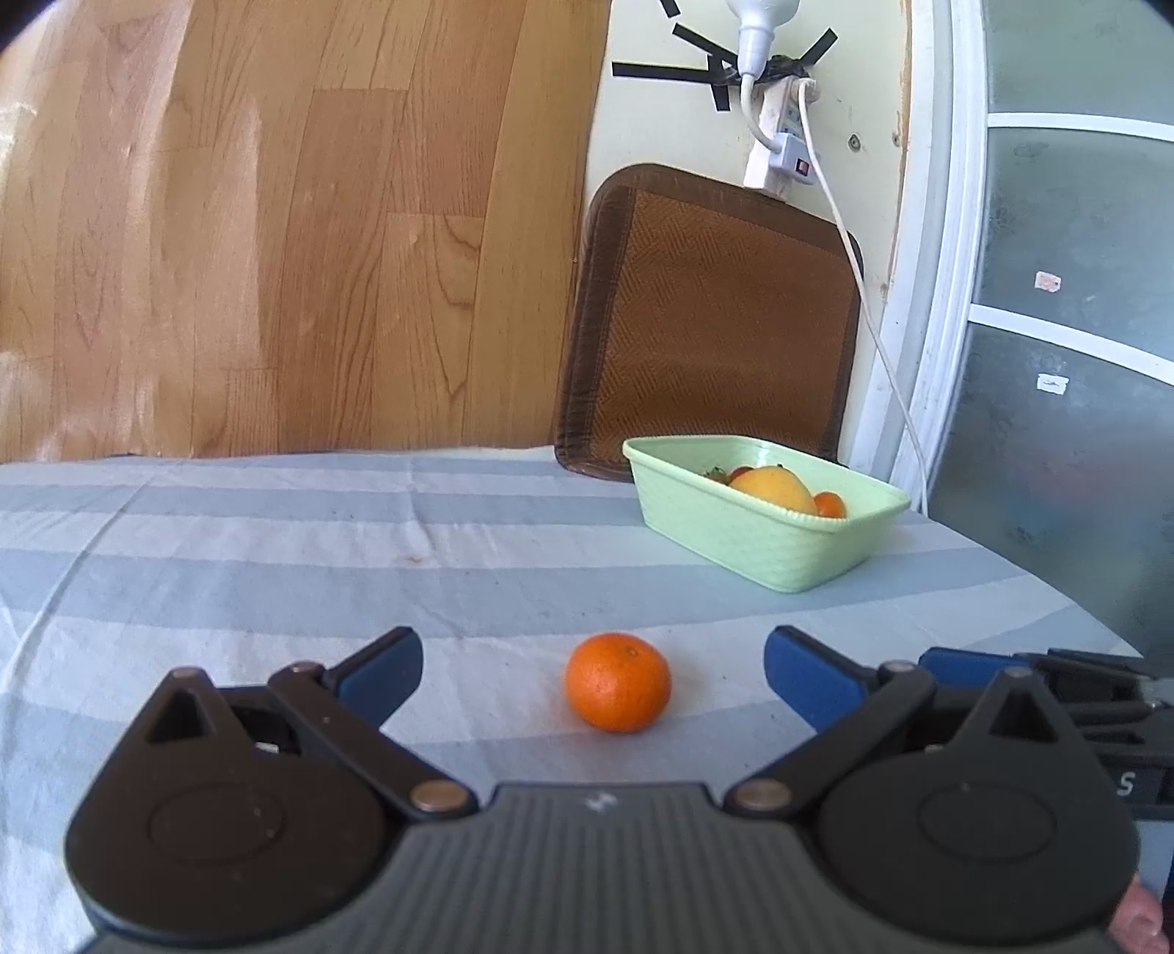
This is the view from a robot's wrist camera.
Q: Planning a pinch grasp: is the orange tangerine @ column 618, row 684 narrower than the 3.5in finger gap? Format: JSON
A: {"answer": true}
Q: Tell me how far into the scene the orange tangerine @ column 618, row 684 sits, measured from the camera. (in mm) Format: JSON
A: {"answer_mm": 177}
